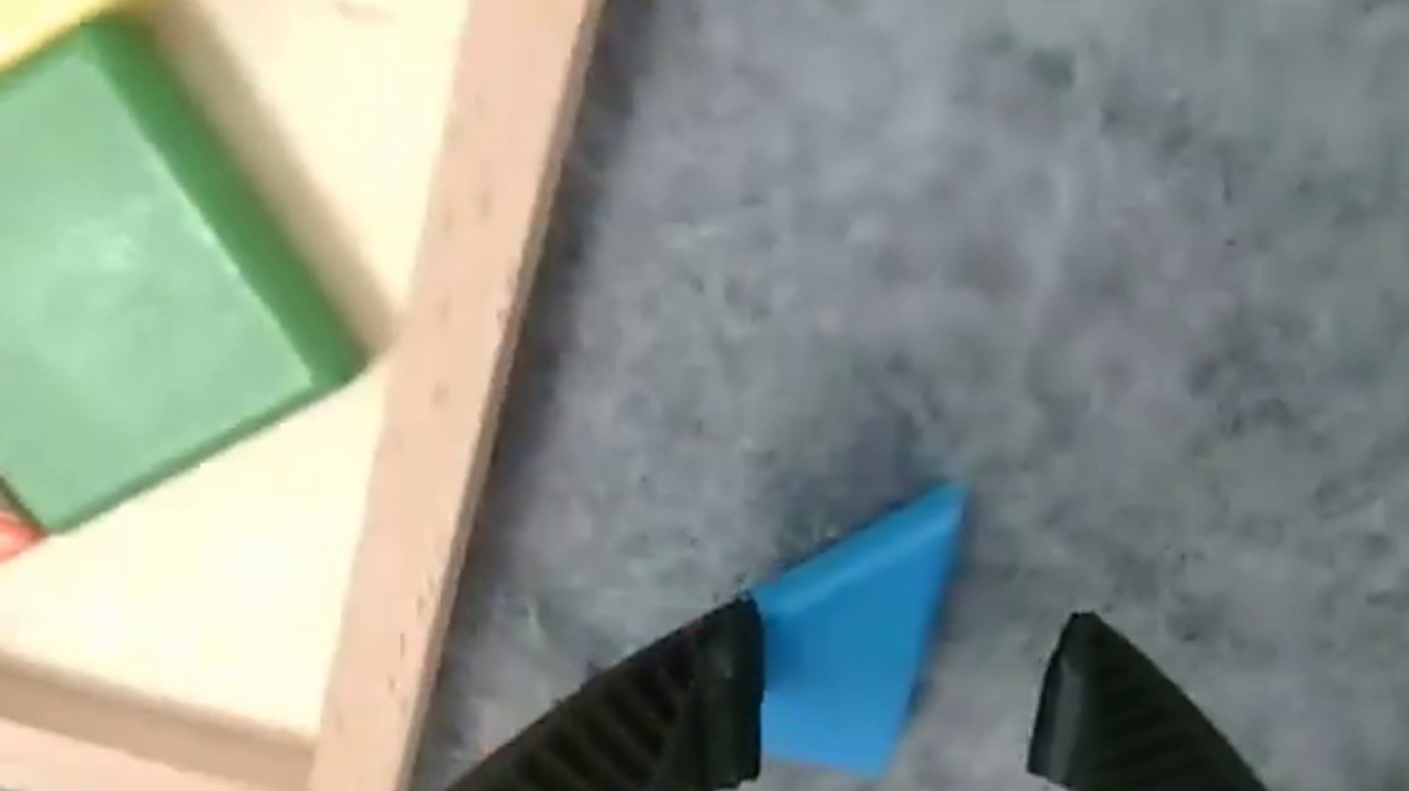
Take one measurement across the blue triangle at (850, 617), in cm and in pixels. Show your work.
Real span ≈ 1.9 cm
Edges: (755, 590), (930, 640)
Span in the image = √((930 - 755)² + (640 - 590)²) = 182 px
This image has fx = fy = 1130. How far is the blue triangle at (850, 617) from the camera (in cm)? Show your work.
Depth = focal length · real span / span in the image = 1130 · 1.9 / 182 = 11.8 cm
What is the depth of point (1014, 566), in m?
0.121
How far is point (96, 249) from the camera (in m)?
0.098
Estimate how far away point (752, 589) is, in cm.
12.1
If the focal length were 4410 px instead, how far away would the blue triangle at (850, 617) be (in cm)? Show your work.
Depth = focal length · real span / span in the image = 4410 · 1.9 / 182 = 46.0 cm
